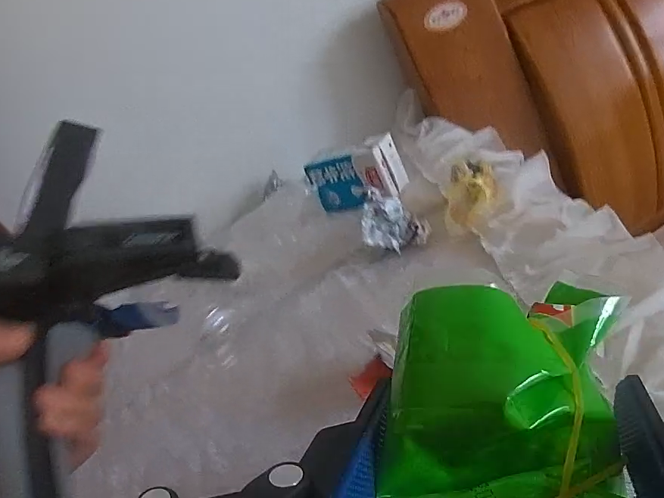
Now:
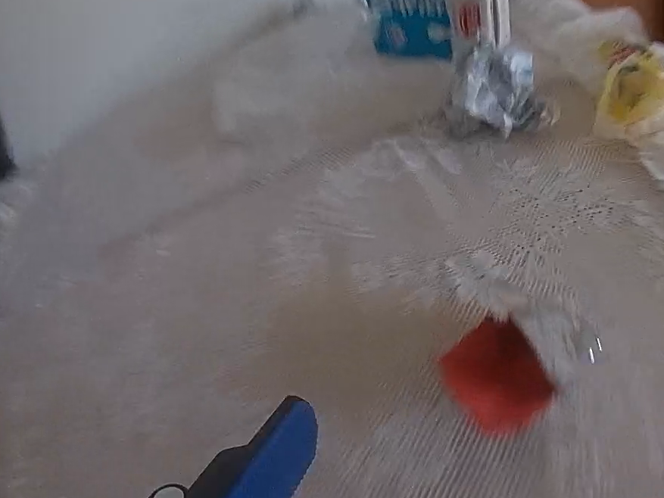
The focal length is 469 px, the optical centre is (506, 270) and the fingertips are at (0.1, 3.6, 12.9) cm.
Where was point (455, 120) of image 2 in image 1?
[371, 249]
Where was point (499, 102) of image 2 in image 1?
[387, 232]
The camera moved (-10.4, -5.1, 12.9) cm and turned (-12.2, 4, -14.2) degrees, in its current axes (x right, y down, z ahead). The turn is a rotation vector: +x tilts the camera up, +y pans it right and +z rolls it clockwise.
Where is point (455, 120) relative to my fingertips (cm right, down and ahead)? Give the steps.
In image 1: (371, 249)
Lens distortion: small
Corrected for the turn = (371, 249) rotated by (12.2, -4, 14.2) degrees = (351, 106)
Disparity in x = 351 - 455 = -104 px
Pixels from centre = 351 - 506 = -155 px
Depth = (focal length × move right - pixels from centre × move ahead) / disparity = (469 × (-10.4) - (-155) × 12.9) / (-104) = (-4877.6 - (-1999.5)) / (-104) = -2878.1 / (-104) = 27.7 cm
Right of the camera ≈ -3.1 cm
Down from the camera ≈ -9.2 cm
Offset = (right, down, depth) - fingertips = (-3.1, -9.2, 27.7) - (0.1, 3.6, 12.9) = (-3.2, -12.8, 14.8) cm
Is that point where the fingertips would close? no
